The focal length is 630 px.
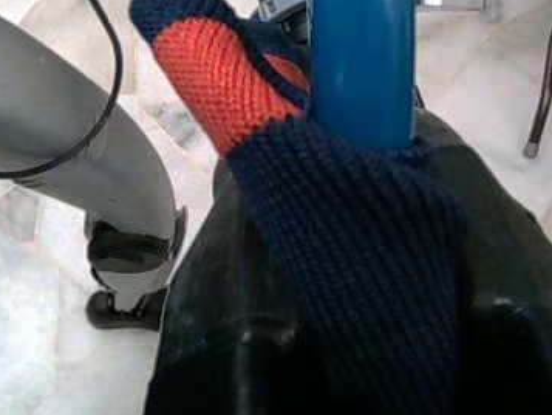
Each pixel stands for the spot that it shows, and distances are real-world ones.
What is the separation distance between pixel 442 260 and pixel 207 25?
0.114 ft

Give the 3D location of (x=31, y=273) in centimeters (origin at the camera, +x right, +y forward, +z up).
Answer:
(-38.7, 101.7, -10.2)

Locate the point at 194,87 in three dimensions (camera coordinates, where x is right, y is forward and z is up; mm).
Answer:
(-9, 66, 13)

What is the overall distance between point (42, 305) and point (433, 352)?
1.022m

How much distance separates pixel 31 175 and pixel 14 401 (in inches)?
24.76

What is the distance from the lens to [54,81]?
430mm

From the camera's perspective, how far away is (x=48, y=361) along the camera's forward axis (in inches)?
38.07

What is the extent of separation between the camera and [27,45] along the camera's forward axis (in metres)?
0.416

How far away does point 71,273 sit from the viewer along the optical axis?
1020 mm

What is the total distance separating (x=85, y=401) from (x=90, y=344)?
8.2 centimetres

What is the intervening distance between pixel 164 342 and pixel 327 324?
0.017m

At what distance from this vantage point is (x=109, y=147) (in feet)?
1.559

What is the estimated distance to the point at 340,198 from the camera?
0.057m

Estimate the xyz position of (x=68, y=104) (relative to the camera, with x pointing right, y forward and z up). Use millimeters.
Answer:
(-144, 437, 73)

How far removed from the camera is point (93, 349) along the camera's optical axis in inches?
38.39

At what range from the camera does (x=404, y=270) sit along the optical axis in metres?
0.057

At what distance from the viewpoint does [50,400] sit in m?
0.944
